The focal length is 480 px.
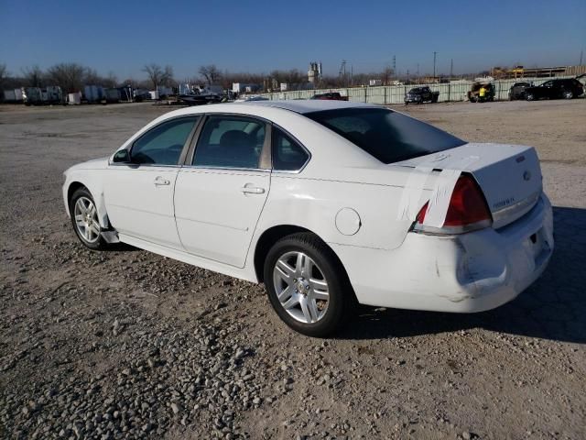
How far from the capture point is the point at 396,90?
195 feet

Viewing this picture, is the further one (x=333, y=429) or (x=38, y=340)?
(x=38, y=340)

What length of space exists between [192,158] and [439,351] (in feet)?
7.76

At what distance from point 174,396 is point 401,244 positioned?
5.11 ft

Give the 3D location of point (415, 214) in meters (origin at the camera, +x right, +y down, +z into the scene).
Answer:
(0.69, -0.03, 2.71)

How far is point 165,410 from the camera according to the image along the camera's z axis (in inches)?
104

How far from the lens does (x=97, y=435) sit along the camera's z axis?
246 cm

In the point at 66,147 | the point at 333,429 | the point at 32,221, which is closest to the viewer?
the point at 333,429

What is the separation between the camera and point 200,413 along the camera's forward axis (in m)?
2.60

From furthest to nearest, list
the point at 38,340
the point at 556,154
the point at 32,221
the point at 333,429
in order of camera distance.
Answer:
the point at 556,154, the point at 32,221, the point at 38,340, the point at 333,429

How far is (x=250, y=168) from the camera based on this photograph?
3.52 m

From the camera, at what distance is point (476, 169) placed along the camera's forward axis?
9.11ft

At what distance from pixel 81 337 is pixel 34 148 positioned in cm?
1582

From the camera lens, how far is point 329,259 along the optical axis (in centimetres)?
304

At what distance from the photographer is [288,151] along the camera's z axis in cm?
336

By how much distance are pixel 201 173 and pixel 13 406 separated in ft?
6.45

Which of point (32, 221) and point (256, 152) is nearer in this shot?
point (256, 152)

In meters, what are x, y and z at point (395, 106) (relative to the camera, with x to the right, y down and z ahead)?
(10.50, -11.63, 49.81)

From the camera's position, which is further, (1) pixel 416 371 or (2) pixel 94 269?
(2) pixel 94 269

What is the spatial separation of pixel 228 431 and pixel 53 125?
32759 millimetres

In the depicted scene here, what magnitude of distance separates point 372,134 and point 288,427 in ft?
6.66

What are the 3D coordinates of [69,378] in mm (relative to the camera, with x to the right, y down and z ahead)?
(-1366, 964, 2955)

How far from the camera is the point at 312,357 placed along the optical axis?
10.2 feet
